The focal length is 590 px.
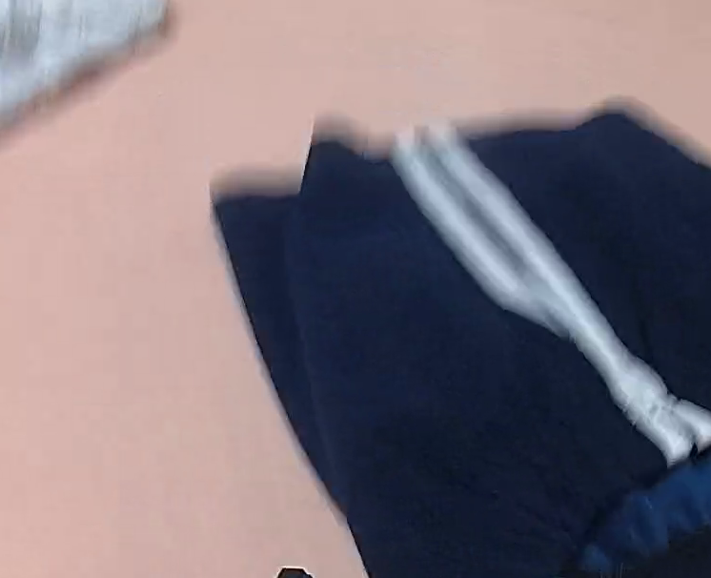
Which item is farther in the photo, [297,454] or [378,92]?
[378,92]

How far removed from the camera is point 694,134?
37.9 cm

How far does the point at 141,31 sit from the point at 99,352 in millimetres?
304

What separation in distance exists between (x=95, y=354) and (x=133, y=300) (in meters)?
0.033

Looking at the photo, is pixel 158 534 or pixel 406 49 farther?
pixel 406 49

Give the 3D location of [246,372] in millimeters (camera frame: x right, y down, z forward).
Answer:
(-46, 34, 246)

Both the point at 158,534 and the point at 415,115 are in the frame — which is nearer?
the point at 158,534

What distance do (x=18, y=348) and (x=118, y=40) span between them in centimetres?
28.1

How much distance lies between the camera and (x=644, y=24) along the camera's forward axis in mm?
513

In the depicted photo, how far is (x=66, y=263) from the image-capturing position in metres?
0.293

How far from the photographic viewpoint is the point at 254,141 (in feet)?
1.159

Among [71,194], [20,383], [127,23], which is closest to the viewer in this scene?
[20,383]

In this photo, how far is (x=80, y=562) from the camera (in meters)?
0.192

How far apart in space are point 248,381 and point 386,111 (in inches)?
8.30

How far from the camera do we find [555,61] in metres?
0.432

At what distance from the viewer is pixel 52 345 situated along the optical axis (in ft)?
0.848

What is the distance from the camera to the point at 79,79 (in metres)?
0.413

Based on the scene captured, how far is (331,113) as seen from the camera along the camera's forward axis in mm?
372

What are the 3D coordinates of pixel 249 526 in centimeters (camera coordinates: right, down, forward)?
(-4.1, 8.5, 20.2)

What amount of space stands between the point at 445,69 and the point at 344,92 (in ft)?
0.262

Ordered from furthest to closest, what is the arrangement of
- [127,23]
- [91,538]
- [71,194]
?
[127,23] → [71,194] → [91,538]

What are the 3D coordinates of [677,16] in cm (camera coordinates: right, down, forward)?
(33.5, -32.9, 54.7)

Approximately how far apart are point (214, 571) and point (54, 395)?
0.113 meters
